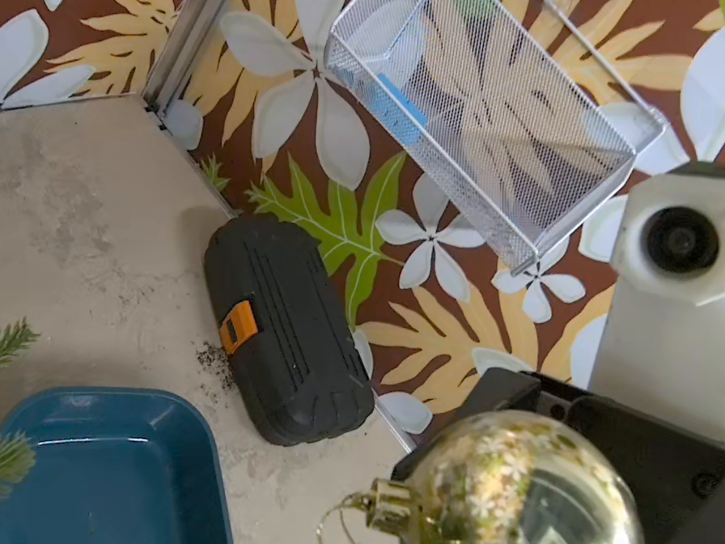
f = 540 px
Work out how far the dark blue tray at (120, 499) is from the black case at (298, 367).
approximately 8.0 in
What is the depth value of the gold ornament?
approximately 4.5 in
How long would the black case be if I held it up to a ruler?
approximately 9.9 in
How far is the dark blue tray from me, looking through this camera?
approximately 17.8 in
